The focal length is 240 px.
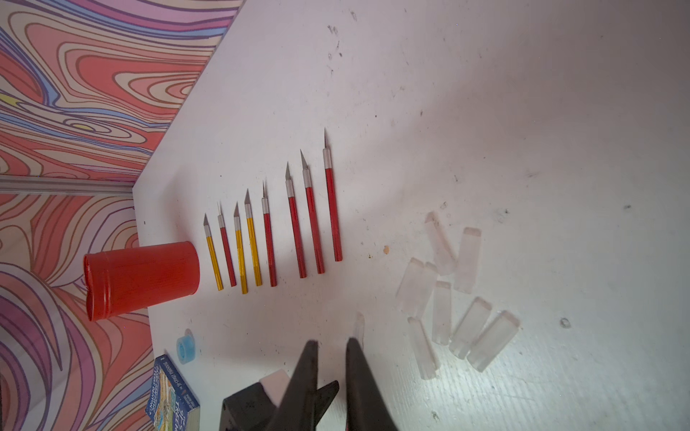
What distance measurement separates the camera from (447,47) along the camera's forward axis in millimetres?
196

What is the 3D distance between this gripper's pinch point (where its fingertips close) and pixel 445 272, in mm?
141

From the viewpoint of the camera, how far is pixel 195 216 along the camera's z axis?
1.608 feet

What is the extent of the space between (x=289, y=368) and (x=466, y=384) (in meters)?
0.223

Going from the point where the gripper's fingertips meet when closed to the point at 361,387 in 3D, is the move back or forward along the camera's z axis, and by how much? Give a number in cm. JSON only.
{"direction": "back", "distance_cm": 2.6}

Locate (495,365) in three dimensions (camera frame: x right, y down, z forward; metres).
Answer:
(0.123, 0.106, 0.182)

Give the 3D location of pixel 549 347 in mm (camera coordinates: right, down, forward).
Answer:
(146, 83, 162)

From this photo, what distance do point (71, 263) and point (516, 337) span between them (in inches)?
39.25

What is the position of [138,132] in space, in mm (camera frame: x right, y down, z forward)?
(-491, -194, 609)

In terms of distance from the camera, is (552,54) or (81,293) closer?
(552,54)

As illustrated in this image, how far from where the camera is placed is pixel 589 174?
0.148m

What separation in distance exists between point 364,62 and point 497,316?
0.788 ft

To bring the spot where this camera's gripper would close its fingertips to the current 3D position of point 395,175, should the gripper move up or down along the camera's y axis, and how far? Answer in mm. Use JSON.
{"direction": "up", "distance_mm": 85}

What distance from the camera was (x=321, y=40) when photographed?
277mm

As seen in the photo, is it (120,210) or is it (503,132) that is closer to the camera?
(503,132)

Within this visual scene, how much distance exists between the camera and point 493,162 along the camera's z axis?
0.585ft

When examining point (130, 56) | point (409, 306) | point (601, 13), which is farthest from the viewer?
point (130, 56)

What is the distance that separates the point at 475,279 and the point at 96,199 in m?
1.022

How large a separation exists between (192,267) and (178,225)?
126mm

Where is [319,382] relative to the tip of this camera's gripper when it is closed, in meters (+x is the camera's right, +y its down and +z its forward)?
(-0.017, 0.140, 0.199)

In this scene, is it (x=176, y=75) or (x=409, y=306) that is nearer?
(x=409, y=306)

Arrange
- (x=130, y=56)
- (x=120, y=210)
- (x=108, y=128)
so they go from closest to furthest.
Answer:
(x=130, y=56) < (x=108, y=128) < (x=120, y=210)

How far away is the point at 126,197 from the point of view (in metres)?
0.802

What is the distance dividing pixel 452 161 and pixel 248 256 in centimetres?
31.2

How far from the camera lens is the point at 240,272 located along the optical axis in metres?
0.383

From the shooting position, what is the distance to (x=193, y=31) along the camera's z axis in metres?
0.425

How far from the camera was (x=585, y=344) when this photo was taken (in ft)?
0.497
